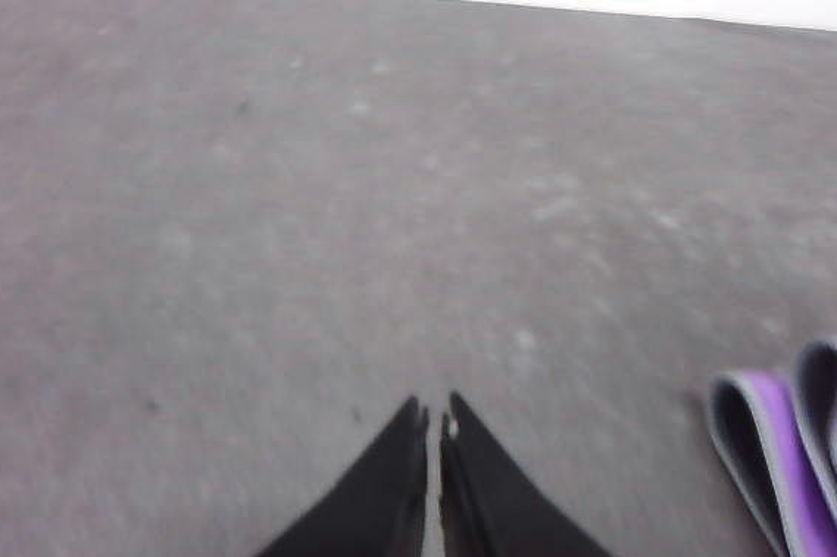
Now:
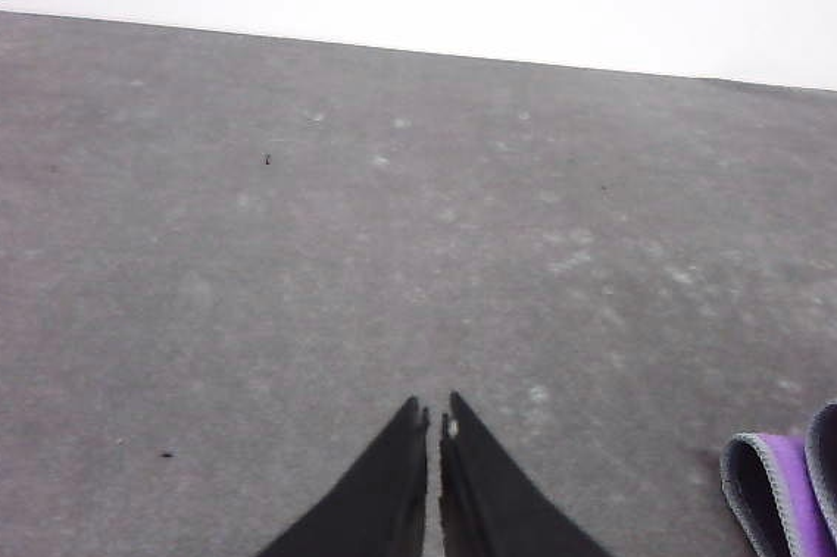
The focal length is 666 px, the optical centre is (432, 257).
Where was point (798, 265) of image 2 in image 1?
[781, 206]
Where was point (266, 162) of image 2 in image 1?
[243, 111]
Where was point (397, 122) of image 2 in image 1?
[376, 68]
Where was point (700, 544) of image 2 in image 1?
[685, 480]
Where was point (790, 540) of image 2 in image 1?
[774, 474]
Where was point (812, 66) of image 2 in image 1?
[798, 6]
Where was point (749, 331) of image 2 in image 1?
[733, 272]
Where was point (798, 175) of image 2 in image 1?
[782, 116]
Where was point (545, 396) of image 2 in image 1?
[531, 341]
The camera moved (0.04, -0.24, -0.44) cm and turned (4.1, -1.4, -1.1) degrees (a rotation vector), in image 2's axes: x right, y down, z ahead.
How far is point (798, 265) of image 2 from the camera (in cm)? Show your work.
In image 1: (781, 206)
Lens distortion: small
With the camera's turn undone = (781, 206) rotated by (-4.1, 1.4, 1.1) degrees = (802, 260)
Parallax in y = 260 - 265 = -5 px, too small to triangulate
Depth by eye ≈ 42.6 cm
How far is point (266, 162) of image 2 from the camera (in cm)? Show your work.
In image 1: (243, 111)
Lens distortion: small
With the camera's turn undone = (243, 111) rotated by (-4.1, 1.4, 1.1) degrees = (265, 158)
Parallax in y = 158 - 162 = -4 px, too small to triangulate
Depth by eye ≈ 46.0 cm
